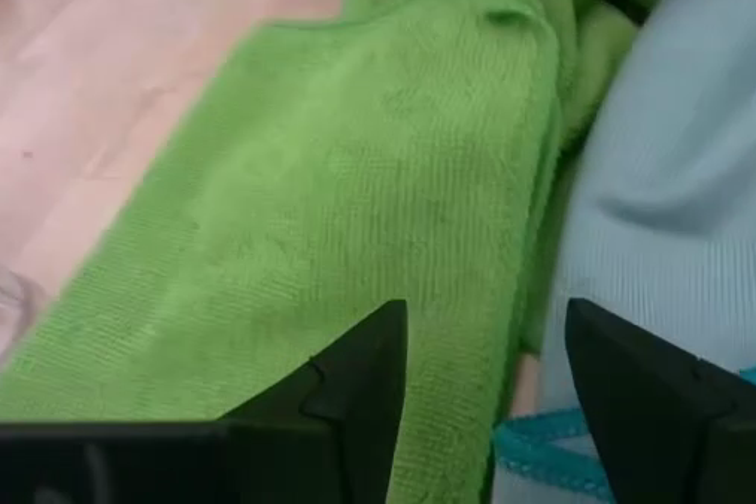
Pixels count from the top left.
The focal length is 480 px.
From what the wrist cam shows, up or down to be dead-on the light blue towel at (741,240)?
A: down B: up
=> B
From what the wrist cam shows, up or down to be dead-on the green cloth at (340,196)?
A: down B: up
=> B
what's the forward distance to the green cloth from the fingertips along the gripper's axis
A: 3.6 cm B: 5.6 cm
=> A
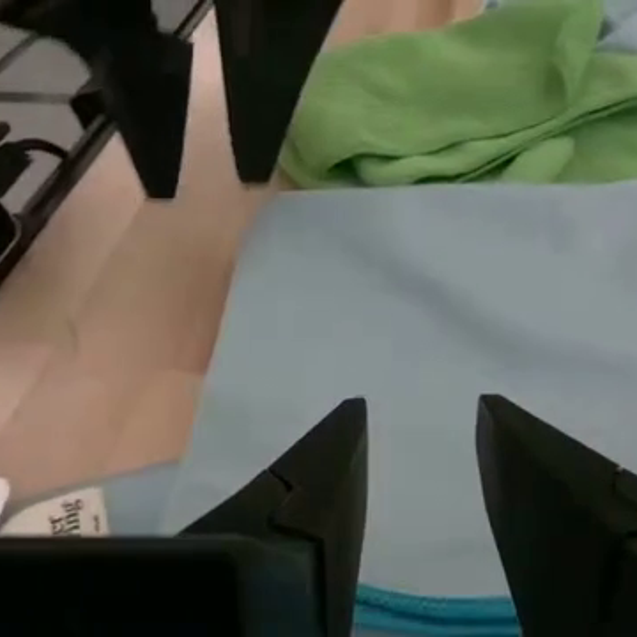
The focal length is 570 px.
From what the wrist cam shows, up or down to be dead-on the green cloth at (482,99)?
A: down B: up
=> B
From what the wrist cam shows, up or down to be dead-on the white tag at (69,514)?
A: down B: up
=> A
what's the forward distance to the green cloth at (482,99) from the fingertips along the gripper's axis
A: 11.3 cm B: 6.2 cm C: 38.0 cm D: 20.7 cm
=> D
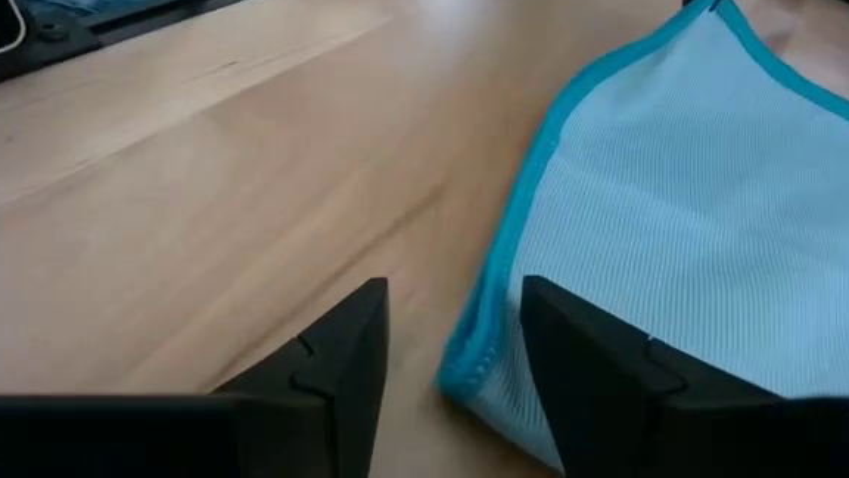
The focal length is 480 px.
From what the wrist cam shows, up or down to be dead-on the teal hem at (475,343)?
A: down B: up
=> A
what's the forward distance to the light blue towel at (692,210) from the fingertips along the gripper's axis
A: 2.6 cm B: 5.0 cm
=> B
